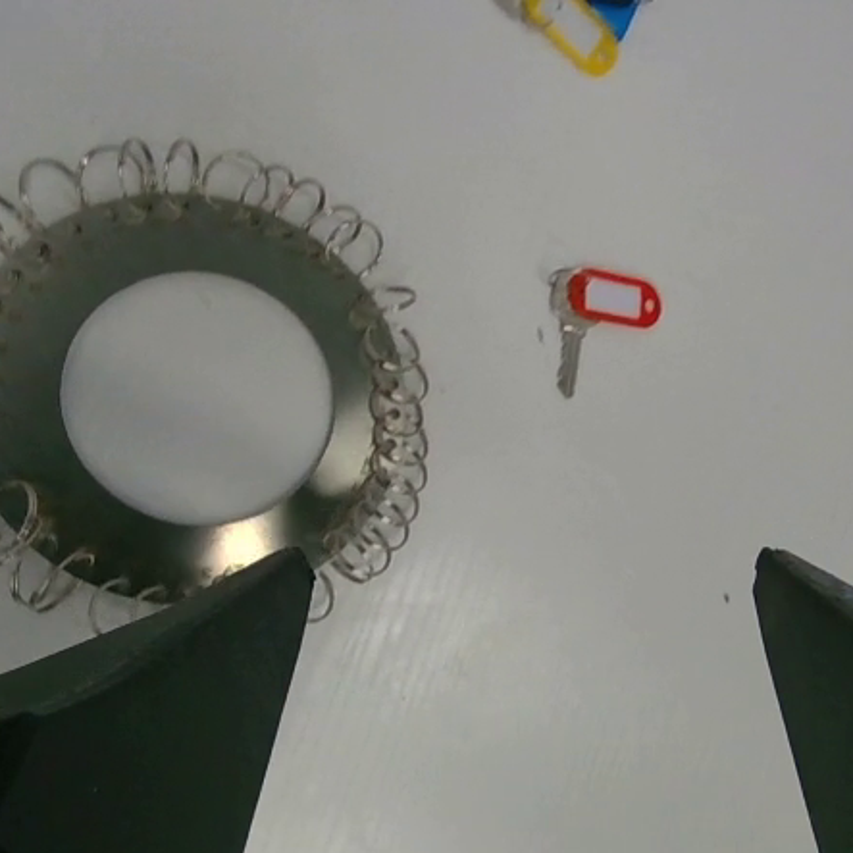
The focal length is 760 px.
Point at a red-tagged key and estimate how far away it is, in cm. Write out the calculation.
Location: (603, 297)
Edge pixels: (609, 322), (619, 273)
Size in pixels = sqrt((619 - 609)^2 + (322 - 273)^2) = 50 px
Actual size ≈ 2.3 cm
Distance from the camera = focal length * actual size / size in pixels = 760 * 2.3 / 50 = 35.0 cm
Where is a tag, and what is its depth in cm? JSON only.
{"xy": [582, 37], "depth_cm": 32.5}
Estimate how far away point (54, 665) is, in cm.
8.8
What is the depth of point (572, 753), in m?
0.32
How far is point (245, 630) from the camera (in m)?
0.12
